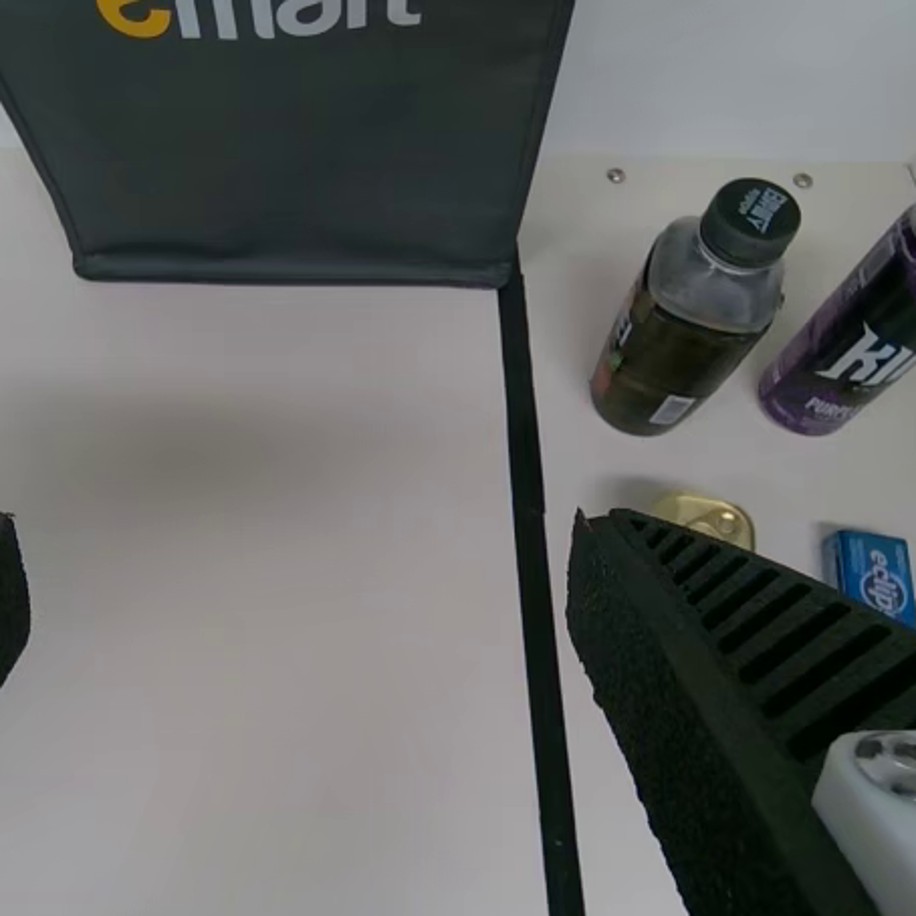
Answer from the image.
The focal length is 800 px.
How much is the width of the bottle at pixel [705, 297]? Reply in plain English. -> The bottle at pixel [705, 297]: about 6.7 centimeters.
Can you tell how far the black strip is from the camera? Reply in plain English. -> Somewhere near 52.2 centimeters.
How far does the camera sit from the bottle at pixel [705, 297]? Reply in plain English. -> I'd say 38.5 centimeters.
